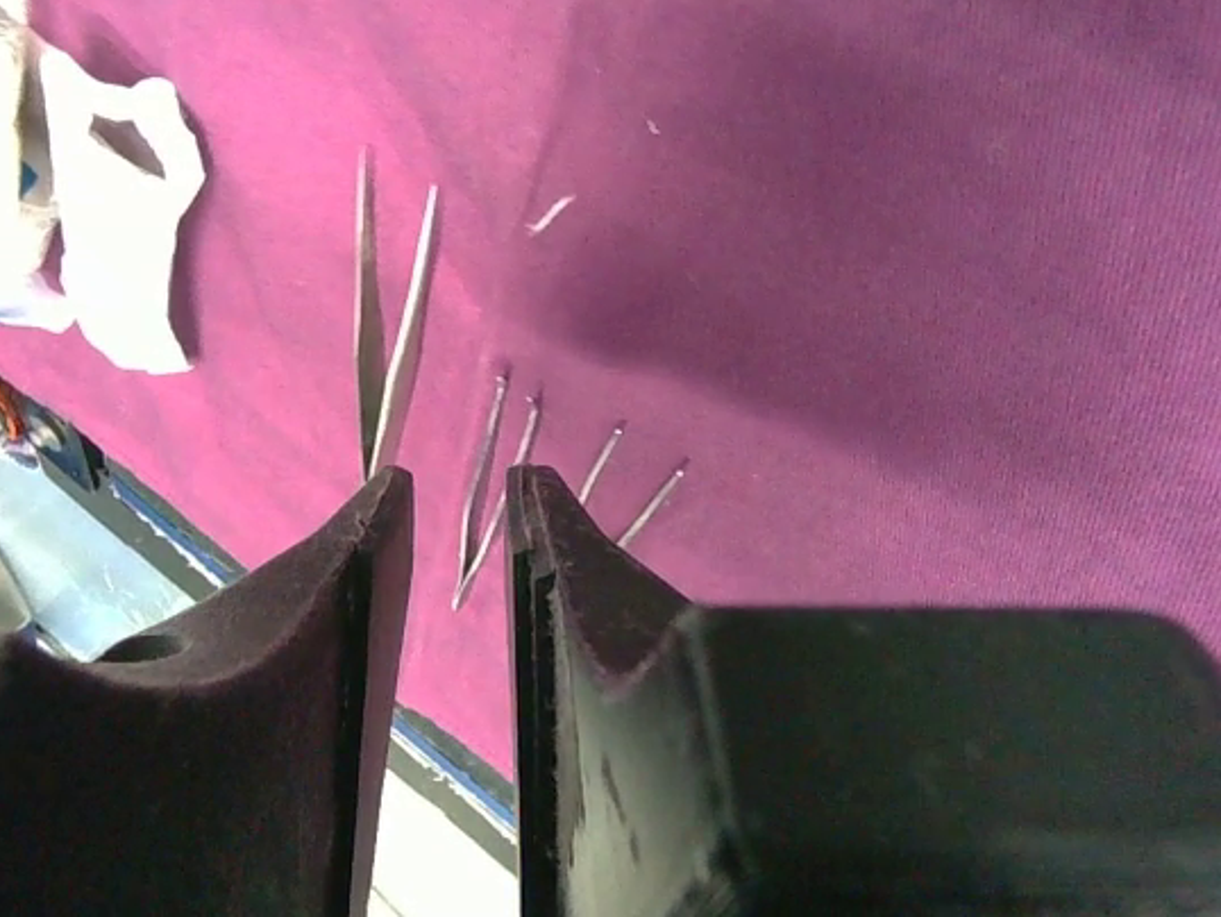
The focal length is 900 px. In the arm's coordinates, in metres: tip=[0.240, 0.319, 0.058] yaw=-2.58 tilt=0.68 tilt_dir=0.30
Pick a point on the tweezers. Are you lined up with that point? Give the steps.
Tweezers: at (384, 377)
Spot straight below the gripper: (581, 365)
Gap right in the picture ≈ -0.051 m
Gap up in the picture ≈ -0.029 m
Picture right, in the arm's axes = (cos(yaw), sin(yaw)) = (cos(-2.58), sin(-2.58)) = (-0.846, -0.533)
Picture up, in the arm's axes = (-sin(yaw), cos(yaw)) = (0.533, -0.846)
Move = gap right × picture right + gap up × picture up = -0.051 × (-0.846, -0.533) + (-0.029) × (0.533, -0.846) = (0.028, 0.052) m
Target = tip + move = (0.240, 0.319) + (0.028, 0.052) = (0.268, 0.371) m
Distance to move = √(0.028² + 0.052²) = 0.059 m
Lined up (within 0.02 m)? 0.059 ≥ 0.02, so no
